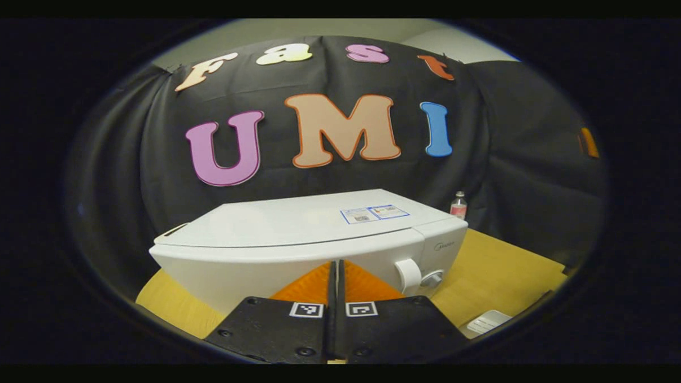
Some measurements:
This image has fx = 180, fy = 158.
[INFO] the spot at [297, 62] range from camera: 0.487 meters
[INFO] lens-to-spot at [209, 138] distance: 0.476 meters
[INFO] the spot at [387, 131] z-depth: 0.602 meters
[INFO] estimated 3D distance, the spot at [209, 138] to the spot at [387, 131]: 0.634 meters
